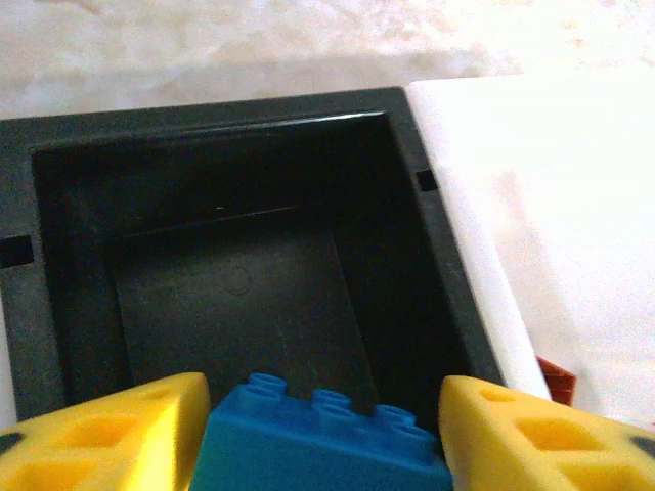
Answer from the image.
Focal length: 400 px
> Would a gripper entering from the left border of the photo reach the black container near 226,240 sooner than one entering from the right border?
yes
> If we cropped this photo down to only its left half, would the part of the black container near 226,240 still be in it?
yes
